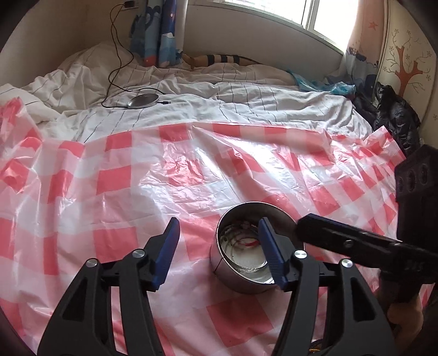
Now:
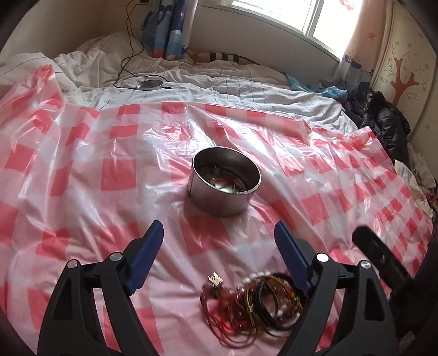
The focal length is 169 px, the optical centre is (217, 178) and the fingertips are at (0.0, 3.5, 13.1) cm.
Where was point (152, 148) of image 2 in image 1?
[153, 207]
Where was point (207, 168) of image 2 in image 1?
[232, 226]
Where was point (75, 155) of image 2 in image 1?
[59, 222]
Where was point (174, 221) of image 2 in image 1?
[200, 312]
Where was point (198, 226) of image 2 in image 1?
[231, 312]
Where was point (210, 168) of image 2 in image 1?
[236, 224]
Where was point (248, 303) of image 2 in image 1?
out of view
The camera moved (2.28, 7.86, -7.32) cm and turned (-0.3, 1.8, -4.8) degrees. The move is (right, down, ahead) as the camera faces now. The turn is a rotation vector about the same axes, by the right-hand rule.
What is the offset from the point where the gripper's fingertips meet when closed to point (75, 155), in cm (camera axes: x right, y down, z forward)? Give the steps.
In image 1: (59, 222)
Lens distortion: too large to triangulate
Estimated depth ≈ 20.8 cm
Right of the camera ≈ -23.9 cm
Down from the camera ≈ -3.8 cm
Offset = (right, down, depth) - fingertips = (-23.9, -3.8, 20.8) - (0.0, 3.5, 13.1) = (-23.9, -7.3, 7.7) cm
Between the fingers? no
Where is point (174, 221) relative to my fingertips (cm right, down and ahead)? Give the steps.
In image 1: (200, 312)
Lens distortion: too large to triangulate
Estimated depth ≈ 20.4 cm
Right of the camera ≈ -5.4 cm
Down from the camera ≈ 5.4 cm
Offset = (right, down, depth) - fingertips = (-5.4, 5.4, 20.4) - (0.0, 3.5, 13.1) = (-5.4, 1.9, 7.3) cm
Between the fingers? no
